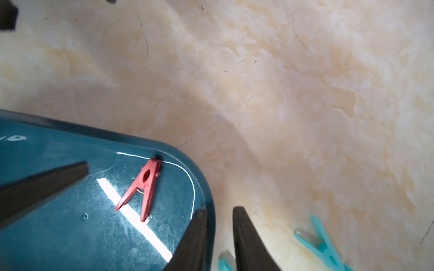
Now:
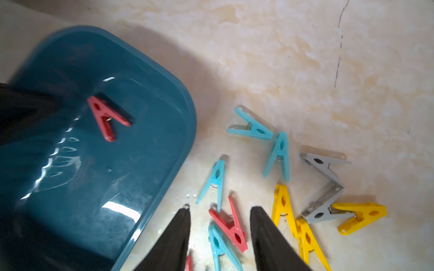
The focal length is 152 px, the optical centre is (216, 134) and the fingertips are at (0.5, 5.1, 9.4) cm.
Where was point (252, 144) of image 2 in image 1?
[312, 262]
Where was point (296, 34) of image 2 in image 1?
[404, 164]
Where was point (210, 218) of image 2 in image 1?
out of view
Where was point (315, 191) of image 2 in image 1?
out of view
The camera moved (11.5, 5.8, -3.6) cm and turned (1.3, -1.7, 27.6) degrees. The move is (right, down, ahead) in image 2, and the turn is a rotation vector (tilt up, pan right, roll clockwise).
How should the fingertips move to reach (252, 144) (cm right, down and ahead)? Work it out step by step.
Match in image 1: (312, 262)
Lens distortion: small
Corrected for the turn = (312, 262) rotated by (-1.3, 1.7, -27.6) degrees = (372, 208)
Shift in x = 372 - 252 = 120 px
Pixels from centre = 372 - 216 = 156 px
Depth = (focal length × move right - pixels from centre × move ahead) / shift = (152 × 11.5 - 156 × (-3.6)) / 120 = (1748 - (-561.6)) / 120 = 2309.6 / 120 = 19.2 cm
Right of the camera ≈ 4.4 cm
Down from the camera ≈ 1.2 cm
Offset = (right, down, depth) - fingertips = (4.4, 1.2, 19.2) - (0.5, 5.1, 9.4) = (3.9, -3.9, 9.8) cm
Between the fingers? no
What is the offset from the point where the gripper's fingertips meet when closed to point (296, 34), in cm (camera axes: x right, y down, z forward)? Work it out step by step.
Match in image 1: (404, 164)
Lens distortion: small
Corrected for the turn = (404, 164) rotated by (-1.3, 1.7, -27.6) degrees = (408, 74)
Shift in x = 408 - 296 = 112 px
Pixels from centre = 408 - 216 = 192 px
Depth = (focal length × move right - pixels from centre × move ahead) / shift = (152 × 11.5 - 192 × (-3.6)) / 112 = (1748 - (-691.2)) / 112 = 2439.2 / 112 = 21.8 cm
Right of the camera ≈ 11.3 cm
Down from the camera ≈ -13.3 cm
Offset = (right, down, depth) - fingertips = (11.3, -13.3, 21.8) - (0.5, 5.1, 9.4) = (10.8, -18.4, 12.4) cm
Between the fingers? no
